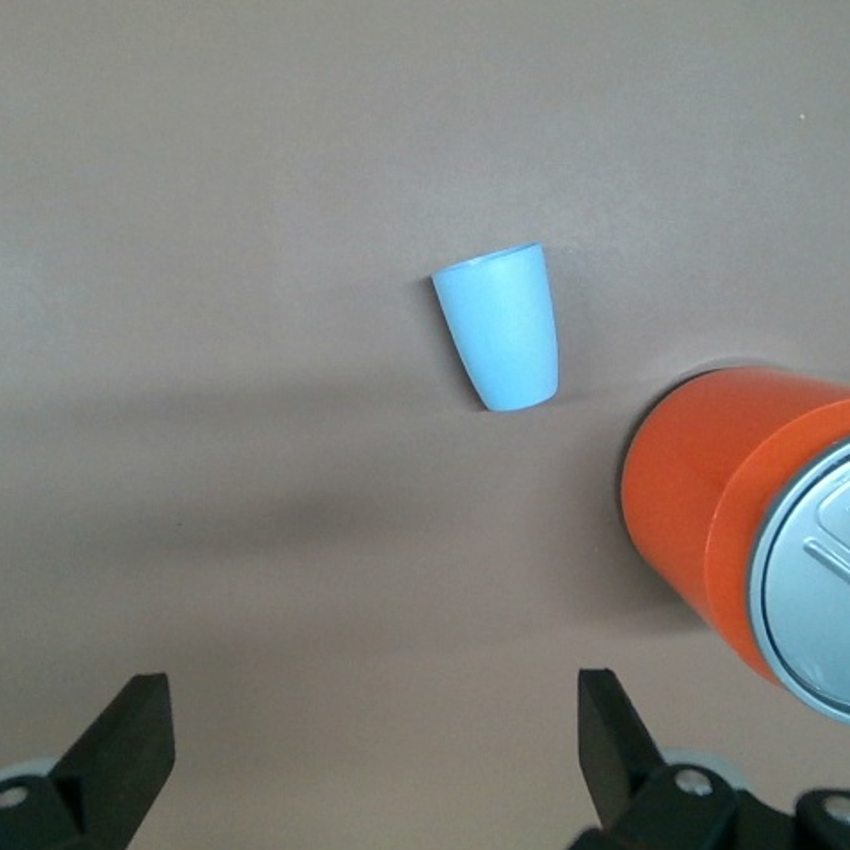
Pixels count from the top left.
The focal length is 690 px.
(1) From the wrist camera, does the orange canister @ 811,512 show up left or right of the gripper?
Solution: Right
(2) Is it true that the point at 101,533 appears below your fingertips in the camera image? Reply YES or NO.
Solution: NO
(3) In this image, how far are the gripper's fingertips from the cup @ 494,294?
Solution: 0.336 meters
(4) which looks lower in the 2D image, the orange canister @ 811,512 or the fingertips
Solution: The fingertips
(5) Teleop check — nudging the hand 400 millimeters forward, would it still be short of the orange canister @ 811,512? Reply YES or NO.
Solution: NO
